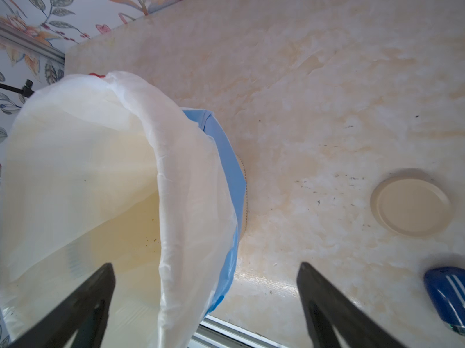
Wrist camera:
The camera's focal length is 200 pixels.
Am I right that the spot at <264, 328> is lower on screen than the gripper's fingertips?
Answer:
yes
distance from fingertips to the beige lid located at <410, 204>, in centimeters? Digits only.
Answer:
34.6
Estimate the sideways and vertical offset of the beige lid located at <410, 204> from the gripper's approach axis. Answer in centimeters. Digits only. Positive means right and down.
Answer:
29.2, 8.2
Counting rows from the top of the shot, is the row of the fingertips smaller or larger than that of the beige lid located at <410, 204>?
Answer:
larger
